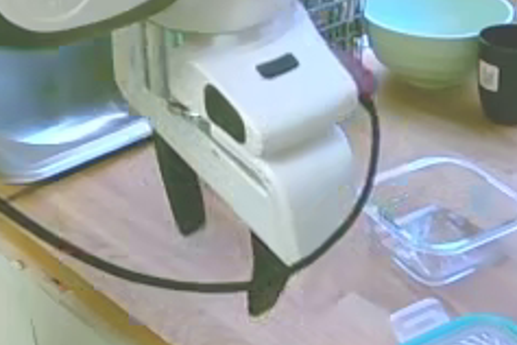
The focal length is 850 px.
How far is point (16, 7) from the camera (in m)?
0.33
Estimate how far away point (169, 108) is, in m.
0.50
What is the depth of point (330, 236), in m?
0.45
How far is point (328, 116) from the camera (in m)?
0.41
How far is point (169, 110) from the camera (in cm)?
50.4
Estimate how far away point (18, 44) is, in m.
0.35
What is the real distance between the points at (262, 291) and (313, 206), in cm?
12.0
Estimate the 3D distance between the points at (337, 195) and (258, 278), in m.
0.10
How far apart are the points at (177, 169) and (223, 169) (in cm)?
9.1
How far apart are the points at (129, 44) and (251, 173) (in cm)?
12.6
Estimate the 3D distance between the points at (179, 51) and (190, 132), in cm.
8.7
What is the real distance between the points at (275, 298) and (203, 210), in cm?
8.9
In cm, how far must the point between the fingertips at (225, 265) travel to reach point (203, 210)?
4.3
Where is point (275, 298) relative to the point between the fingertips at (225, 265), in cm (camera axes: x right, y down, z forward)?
3.6, 1.7, -3.0
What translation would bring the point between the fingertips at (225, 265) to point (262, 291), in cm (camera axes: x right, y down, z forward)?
3.0, 0.9, -5.1
